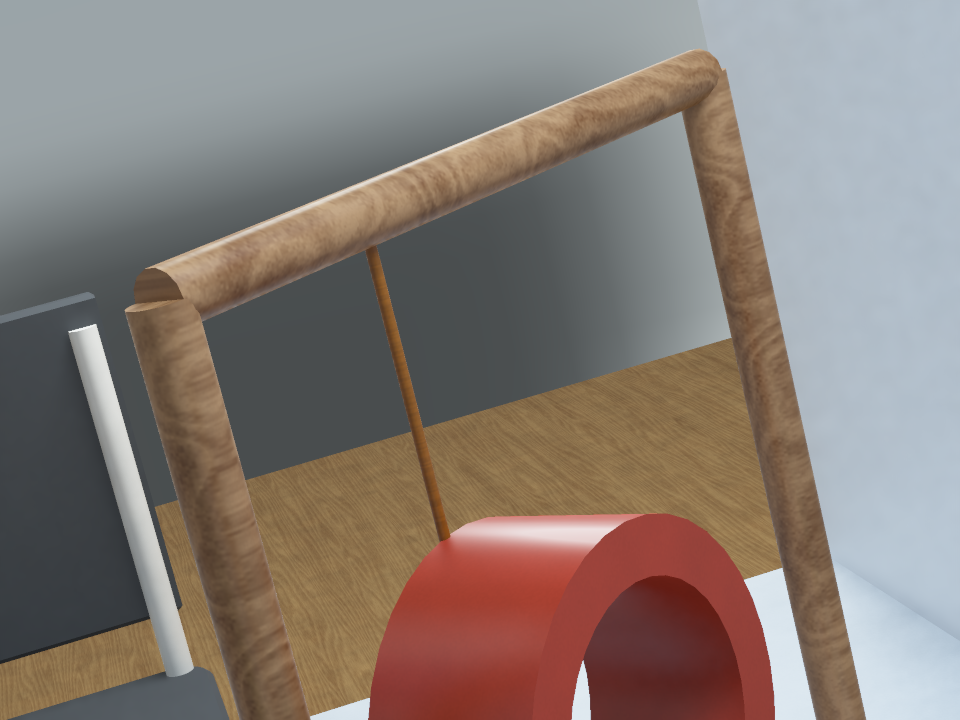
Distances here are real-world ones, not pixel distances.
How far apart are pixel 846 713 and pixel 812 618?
1.29 inches

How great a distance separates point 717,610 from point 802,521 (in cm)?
12.1

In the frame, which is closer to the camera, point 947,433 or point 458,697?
point 458,697

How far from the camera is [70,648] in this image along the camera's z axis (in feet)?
12.963

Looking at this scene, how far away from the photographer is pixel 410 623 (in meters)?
0.525

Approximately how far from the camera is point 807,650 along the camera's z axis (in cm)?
68.2

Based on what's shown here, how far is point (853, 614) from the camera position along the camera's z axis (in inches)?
41.49

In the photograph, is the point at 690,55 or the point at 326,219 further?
the point at 690,55

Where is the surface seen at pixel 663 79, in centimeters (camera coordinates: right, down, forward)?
(5.1, -7.9, 62.2)

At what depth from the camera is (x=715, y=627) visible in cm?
56.0

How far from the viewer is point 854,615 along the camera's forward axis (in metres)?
1.052

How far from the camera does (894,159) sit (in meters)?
0.909

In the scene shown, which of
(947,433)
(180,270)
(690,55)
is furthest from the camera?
(947,433)

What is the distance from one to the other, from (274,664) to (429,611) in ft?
0.159

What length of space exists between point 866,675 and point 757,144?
262mm

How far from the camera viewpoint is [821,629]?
0.677 metres

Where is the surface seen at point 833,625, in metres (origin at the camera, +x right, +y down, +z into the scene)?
(0.108, 0.081, 0.678)

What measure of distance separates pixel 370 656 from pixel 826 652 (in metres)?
2.887

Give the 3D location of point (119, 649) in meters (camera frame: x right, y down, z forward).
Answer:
(-0.630, 0.506, 3.877)

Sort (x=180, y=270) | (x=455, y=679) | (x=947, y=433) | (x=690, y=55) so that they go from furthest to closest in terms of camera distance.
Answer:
(x=947, y=433) > (x=690, y=55) > (x=455, y=679) > (x=180, y=270)

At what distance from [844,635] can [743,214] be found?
13.6cm

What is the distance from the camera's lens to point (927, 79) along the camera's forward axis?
856mm
